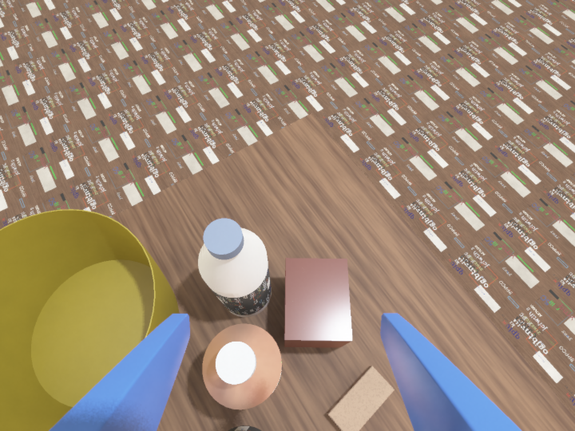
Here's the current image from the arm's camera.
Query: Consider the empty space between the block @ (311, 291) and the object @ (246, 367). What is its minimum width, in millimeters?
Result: 9
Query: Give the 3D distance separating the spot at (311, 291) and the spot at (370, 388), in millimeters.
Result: 130
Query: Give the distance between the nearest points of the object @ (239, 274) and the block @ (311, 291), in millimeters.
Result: 17
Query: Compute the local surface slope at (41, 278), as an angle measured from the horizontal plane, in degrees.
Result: 83
